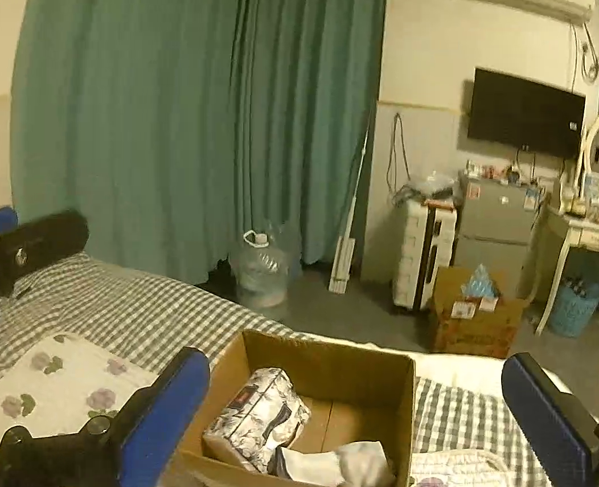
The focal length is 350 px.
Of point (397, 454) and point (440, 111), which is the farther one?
point (440, 111)

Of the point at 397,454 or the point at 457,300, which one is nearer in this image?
the point at 397,454

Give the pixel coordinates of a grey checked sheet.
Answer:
(141, 306)

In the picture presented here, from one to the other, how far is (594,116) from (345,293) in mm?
1963

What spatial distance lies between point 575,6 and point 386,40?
1.232 metres

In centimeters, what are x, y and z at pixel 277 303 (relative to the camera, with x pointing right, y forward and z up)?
(-12.0, 180.1, -31.0)

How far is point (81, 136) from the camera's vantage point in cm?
109.0

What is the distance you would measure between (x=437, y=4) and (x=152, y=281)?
2.086m

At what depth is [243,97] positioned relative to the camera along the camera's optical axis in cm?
211.4

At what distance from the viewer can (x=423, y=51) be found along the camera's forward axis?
175.6 cm

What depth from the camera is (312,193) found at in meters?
2.243

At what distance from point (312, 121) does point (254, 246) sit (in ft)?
3.029

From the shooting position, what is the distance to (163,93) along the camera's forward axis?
1479 mm

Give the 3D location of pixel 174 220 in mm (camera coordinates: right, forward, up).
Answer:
(-660, 1764, 119)

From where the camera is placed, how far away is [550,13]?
1372 mm

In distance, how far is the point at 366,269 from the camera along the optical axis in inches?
88.90

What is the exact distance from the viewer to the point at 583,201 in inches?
58.67

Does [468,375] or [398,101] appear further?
[398,101]

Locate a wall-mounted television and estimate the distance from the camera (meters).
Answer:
[525, 114], 1.597 meters
